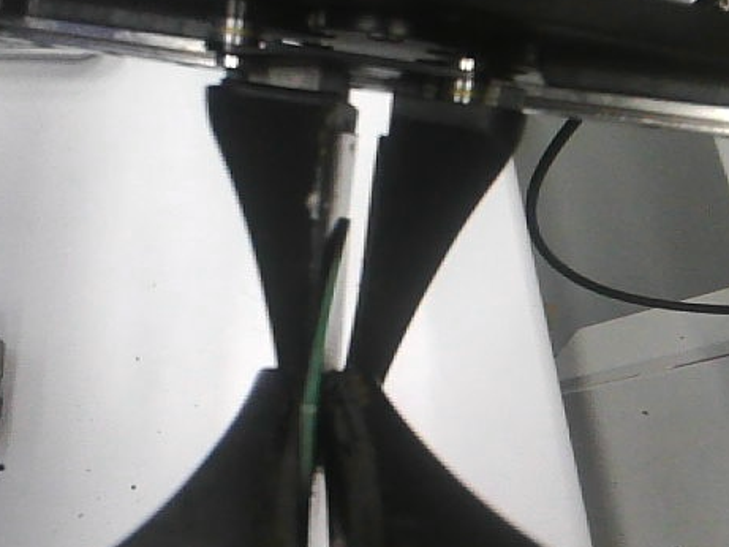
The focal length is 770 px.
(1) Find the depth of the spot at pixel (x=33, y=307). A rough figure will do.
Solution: around 30 cm
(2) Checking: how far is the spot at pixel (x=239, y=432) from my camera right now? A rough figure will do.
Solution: around 10 cm
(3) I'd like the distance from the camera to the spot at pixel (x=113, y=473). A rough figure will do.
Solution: around 28 cm
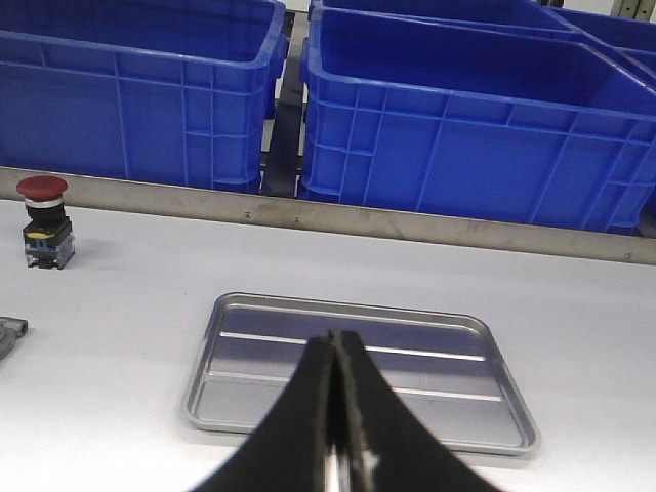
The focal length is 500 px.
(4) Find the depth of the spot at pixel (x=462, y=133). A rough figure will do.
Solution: around 54 cm
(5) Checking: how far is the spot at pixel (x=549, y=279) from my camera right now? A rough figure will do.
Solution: around 56 cm
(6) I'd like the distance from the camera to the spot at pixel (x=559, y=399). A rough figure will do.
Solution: around 39 cm
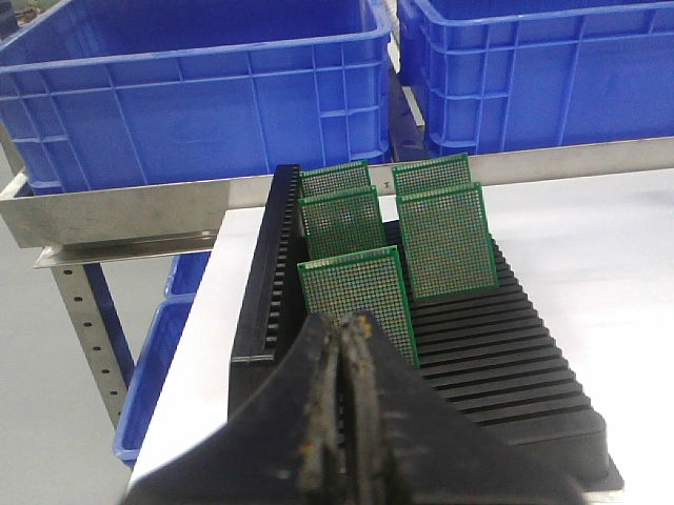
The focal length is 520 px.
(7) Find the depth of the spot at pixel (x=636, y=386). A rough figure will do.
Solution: around 32 cm
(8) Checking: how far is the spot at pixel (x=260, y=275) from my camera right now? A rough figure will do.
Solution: around 29 cm
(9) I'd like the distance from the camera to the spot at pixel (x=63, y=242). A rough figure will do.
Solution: around 61 cm
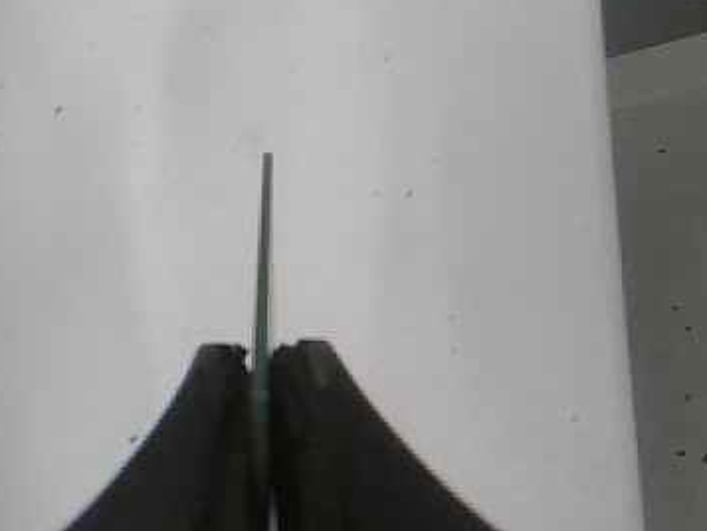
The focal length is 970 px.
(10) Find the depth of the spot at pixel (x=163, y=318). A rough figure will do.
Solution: around 27 cm
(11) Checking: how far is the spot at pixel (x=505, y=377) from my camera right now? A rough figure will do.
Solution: around 28 cm
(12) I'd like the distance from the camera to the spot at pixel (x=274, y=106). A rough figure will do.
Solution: around 28 cm
